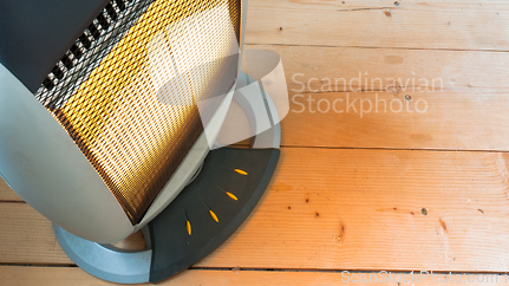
Input: Estimate the physical length of the grey plastic base located at 141,259 from the picture. Answer in cm.
Output: About 26.2 centimetres.
Input: I'm wondering how far the heater base located at 193,209 is from the grey plastic base located at 141,259. Answer in cm.
Output: 7.3 centimetres or so.
